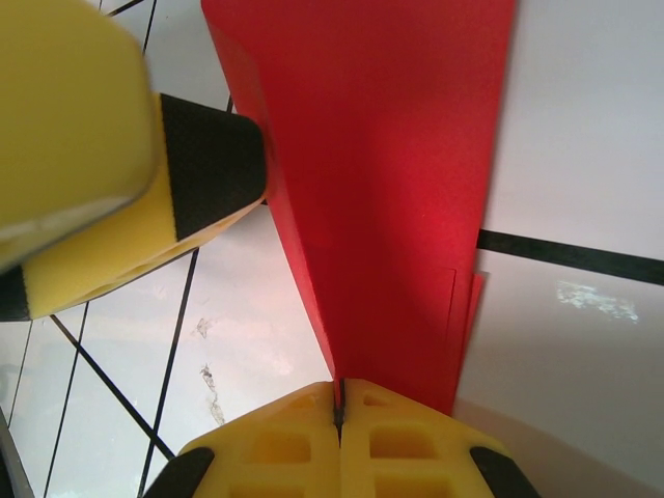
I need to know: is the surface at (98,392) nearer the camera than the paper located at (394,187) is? No.
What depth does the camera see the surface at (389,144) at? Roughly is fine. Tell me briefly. Around 10 cm.
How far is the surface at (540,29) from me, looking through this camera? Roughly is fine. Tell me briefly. Estimated at 8 cm.
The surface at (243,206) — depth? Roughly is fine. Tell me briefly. Depth: 8 cm.
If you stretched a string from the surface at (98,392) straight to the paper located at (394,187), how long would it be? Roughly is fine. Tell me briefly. That's roughly 19 cm.
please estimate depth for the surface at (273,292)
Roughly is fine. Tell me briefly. The depth is 13 cm.
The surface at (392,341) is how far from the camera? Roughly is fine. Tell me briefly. Roughly 9 cm from the viewpoint.
